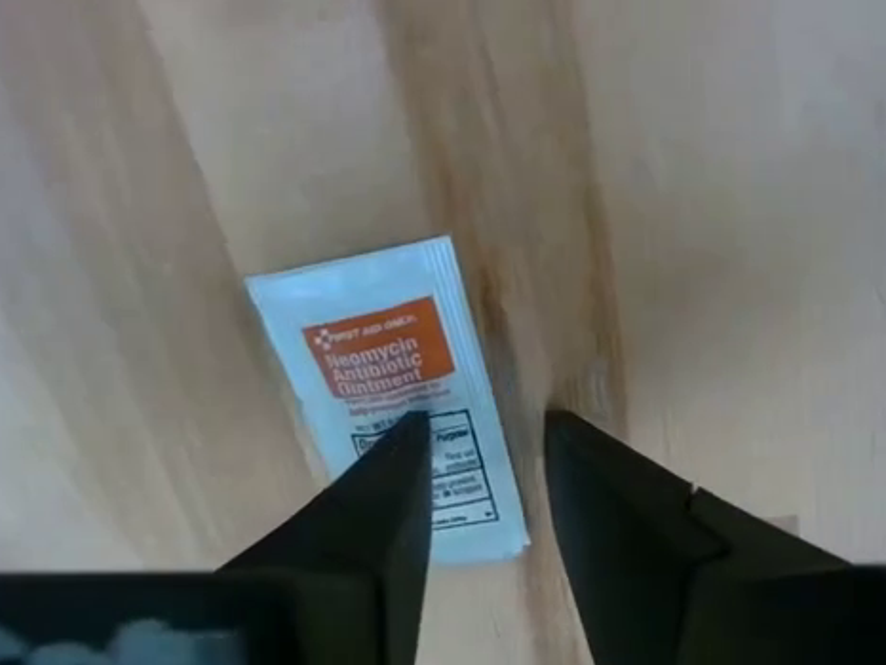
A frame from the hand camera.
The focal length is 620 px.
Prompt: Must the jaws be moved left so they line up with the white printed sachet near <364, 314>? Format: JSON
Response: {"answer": true}

